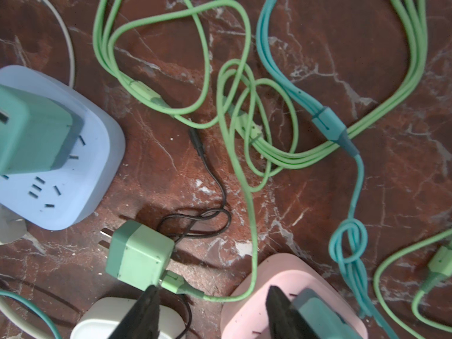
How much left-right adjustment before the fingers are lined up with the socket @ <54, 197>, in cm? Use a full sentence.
Taken left-right from the claw, the socket @ <54, 197> is located 11.8cm left.

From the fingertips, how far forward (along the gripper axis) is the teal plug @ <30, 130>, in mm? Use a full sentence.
Along where the gripper points, the separation between its tips and the teal plug @ <30, 130> is 45mm.

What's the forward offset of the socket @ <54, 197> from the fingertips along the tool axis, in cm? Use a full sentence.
The along-axis distance from the fingertips to the socket @ <54, 197> works out to 7.2cm.

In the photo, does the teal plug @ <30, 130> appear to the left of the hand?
Yes.

